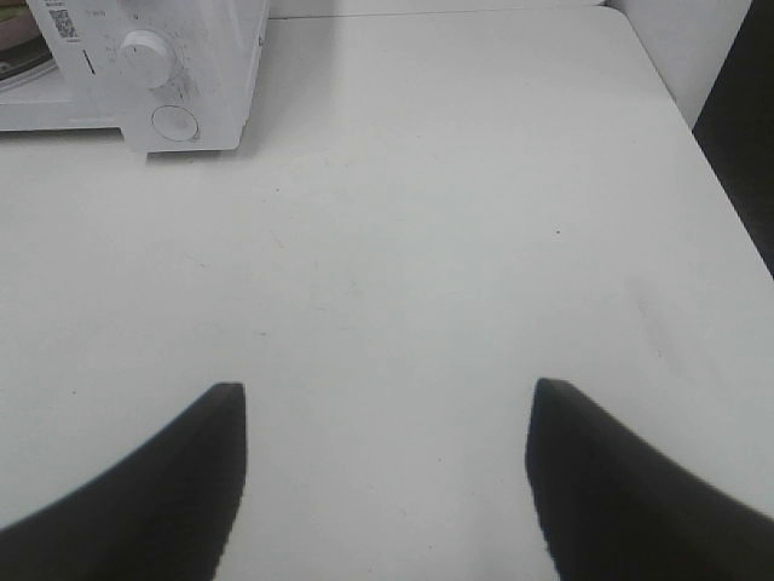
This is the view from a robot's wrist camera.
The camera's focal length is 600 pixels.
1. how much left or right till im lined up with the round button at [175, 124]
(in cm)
16.4 cm to the left
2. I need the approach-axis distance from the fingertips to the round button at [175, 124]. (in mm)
around 408 mm
